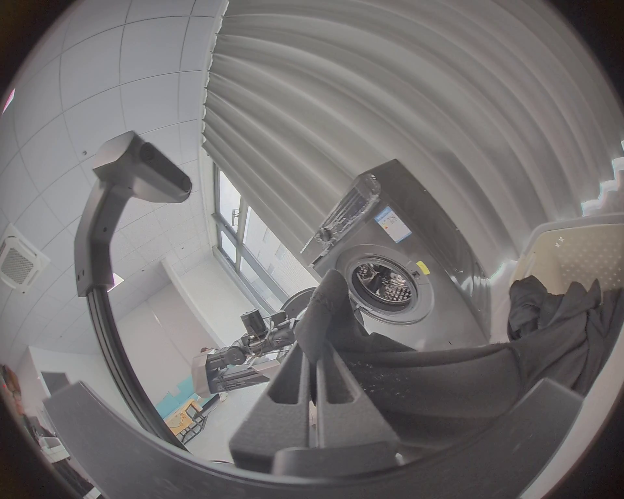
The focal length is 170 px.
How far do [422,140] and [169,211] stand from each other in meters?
3.215

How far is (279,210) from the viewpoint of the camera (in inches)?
57.85

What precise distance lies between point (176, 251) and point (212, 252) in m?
1.236

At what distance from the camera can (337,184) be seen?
1.053 metres

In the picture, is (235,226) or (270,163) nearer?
(270,163)

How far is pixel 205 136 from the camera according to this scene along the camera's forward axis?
65.25 inches

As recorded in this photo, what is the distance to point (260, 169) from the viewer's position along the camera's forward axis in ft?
4.449

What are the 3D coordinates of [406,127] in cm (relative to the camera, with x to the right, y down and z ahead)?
(45.5, -59.0, 63.9)

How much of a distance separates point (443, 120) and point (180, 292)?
404.3 cm

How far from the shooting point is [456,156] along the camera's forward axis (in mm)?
522

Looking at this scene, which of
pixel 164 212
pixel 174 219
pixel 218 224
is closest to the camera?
pixel 164 212

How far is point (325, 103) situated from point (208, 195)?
9.012 ft

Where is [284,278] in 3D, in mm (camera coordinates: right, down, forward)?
(-473, 494, 2806)

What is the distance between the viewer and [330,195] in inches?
44.67

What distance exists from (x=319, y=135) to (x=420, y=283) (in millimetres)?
952

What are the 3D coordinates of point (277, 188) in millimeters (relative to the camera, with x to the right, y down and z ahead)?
(-292, -504, 1342)

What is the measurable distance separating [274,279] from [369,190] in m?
2.795

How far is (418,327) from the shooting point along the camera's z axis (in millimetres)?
636

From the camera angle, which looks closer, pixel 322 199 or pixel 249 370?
pixel 249 370

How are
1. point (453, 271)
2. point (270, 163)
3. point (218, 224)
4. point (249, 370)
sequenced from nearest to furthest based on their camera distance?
1. point (249, 370)
2. point (453, 271)
3. point (270, 163)
4. point (218, 224)

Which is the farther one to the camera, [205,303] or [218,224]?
[205,303]

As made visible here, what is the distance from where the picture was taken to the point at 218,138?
4.991 ft

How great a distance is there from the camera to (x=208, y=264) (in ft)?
13.275
